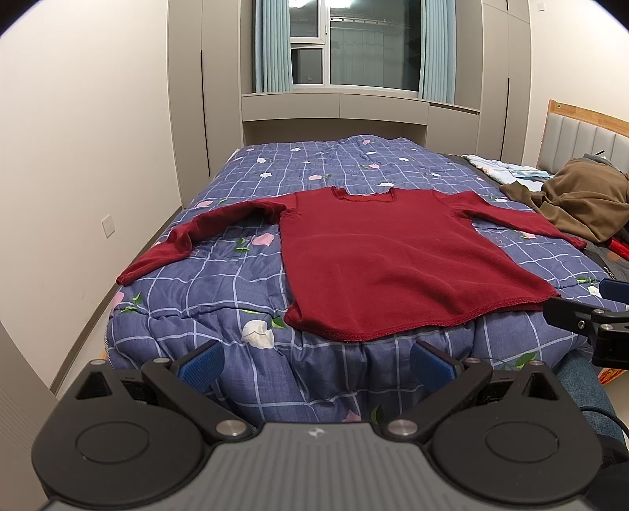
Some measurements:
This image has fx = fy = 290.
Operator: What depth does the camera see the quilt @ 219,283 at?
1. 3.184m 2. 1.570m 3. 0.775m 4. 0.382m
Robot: 4.
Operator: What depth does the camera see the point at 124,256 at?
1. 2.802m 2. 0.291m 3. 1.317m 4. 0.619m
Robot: 3.
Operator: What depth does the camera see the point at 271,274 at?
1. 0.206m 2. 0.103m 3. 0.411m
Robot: 3.
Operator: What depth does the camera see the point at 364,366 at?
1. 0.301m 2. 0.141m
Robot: 1.
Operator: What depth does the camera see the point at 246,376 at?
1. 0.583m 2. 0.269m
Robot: 2.
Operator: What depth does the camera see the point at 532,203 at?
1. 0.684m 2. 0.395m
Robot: 1.
